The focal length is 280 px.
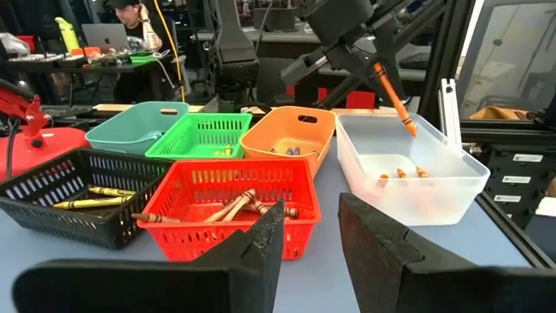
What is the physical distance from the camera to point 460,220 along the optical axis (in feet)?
1.04

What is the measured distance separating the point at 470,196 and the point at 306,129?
253mm

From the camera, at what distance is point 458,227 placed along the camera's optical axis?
30.7 cm

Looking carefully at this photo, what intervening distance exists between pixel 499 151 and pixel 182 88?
2.15 metres

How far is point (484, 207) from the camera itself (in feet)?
1.10

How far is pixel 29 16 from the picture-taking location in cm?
260.3

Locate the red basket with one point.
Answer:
(227, 181)

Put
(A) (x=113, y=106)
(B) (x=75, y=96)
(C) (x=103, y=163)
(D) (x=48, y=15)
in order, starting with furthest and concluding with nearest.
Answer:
(B) (x=75, y=96) → (D) (x=48, y=15) → (A) (x=113, y=106) → (C) (x=103, y=163)

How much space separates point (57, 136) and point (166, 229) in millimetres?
371

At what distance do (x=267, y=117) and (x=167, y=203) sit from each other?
0.683 ft

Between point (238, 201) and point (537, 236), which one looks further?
point (537, 236)

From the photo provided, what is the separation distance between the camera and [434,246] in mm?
66

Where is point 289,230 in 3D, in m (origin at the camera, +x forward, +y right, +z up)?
(0.234, 0.008, -0.059)

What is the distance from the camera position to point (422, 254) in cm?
6.2

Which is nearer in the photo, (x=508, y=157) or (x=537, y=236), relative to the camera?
(x=508, y=157)

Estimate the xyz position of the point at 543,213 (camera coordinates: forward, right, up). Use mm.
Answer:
(776, 732, -151)

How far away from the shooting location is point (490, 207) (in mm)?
336

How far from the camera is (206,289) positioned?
0.119 feet
